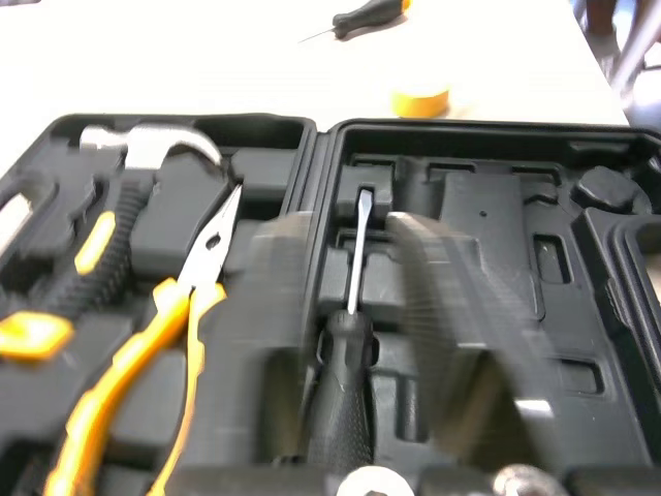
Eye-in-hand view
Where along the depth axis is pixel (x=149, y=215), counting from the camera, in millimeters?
211 mm
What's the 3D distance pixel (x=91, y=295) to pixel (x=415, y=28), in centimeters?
34.9 cm
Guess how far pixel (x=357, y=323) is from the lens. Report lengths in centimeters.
17.6 cm
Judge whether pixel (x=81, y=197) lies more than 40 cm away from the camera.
no
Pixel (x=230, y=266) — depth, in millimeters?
191 mm
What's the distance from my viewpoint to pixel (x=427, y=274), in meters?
0.071 m
